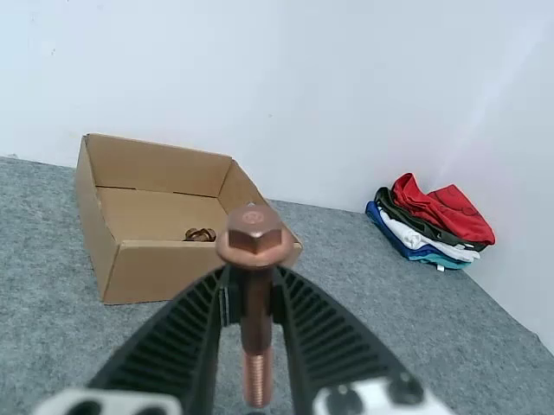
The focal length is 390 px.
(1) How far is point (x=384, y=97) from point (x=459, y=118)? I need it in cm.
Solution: Roughly 19.7 cm in a straight line.
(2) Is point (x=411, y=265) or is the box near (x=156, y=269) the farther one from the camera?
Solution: point (x=411, y=265)
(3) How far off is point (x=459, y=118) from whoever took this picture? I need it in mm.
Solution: Maybe 736 mm.
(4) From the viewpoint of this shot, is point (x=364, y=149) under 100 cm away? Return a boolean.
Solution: true
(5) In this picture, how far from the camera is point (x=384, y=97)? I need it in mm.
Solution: I'd say 633 mm.
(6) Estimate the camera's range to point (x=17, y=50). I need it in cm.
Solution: It's roughly 39.5 cm from the lens.
